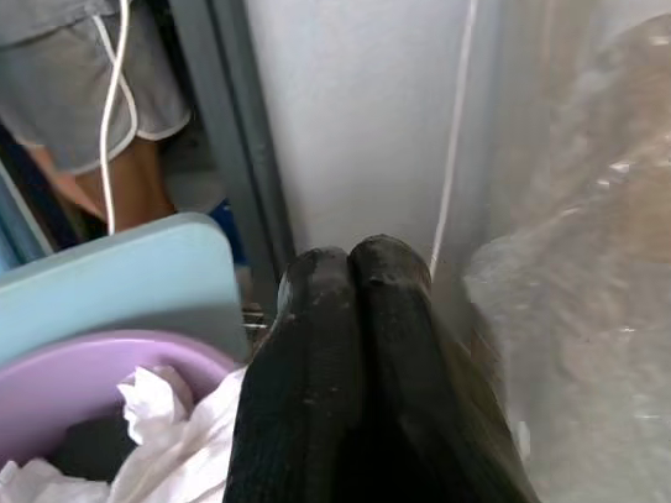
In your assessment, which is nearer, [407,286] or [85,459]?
[407,286]

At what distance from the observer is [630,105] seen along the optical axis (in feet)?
0.530

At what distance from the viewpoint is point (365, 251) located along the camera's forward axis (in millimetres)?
89

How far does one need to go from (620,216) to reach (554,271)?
0.112 feet

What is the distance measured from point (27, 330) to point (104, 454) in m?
0.117

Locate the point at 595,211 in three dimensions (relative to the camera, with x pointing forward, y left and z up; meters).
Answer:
(0.172, -0.087, 0.013)

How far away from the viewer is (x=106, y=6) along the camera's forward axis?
579mm

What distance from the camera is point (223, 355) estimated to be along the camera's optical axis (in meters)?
0.404

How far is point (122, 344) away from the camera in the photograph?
15.72 inches

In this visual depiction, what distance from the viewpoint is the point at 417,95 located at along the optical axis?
2.249 feet

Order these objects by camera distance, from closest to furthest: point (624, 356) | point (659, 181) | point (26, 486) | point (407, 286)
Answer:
1. point (407, 286)
2. point (659, 181)
3. point (624, 356)
4. point (26, 486)

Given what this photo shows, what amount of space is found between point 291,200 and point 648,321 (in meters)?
0.706

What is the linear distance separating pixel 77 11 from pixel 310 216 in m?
0.445

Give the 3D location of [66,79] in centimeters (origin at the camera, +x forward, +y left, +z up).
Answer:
(60.9, 33.5, 21.4)

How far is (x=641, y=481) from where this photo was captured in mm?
186

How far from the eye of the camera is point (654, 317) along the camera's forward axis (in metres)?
0.170

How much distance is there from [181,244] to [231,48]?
0.364 m

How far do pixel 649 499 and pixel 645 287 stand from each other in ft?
0.265

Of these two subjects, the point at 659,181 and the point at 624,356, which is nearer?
the point at 659,181

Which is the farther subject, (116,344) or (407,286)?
(116,344)

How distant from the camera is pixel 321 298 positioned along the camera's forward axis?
0.237 feet

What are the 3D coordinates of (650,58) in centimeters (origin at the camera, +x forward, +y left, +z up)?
(15.8, -9.7, 6.0)

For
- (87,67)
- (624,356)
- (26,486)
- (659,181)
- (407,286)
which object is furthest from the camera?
(87,67)
